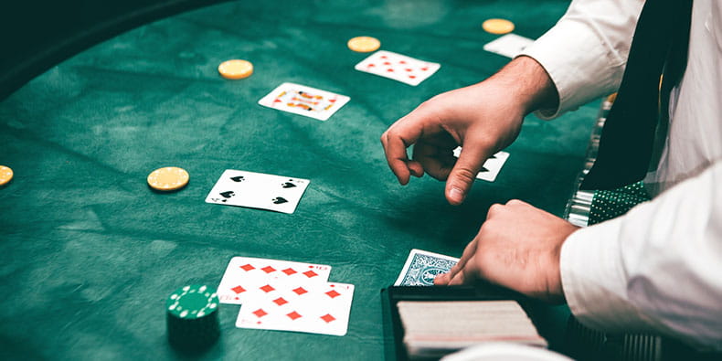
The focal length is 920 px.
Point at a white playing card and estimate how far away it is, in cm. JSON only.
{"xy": [265, 277], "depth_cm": 76.9}
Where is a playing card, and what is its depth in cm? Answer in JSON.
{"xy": [301, 309], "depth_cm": 74.4}
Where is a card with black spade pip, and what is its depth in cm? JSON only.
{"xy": [258, 191], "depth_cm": 88.2}
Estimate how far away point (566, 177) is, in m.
0.931
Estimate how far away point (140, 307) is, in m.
0.741
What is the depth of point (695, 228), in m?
0.572
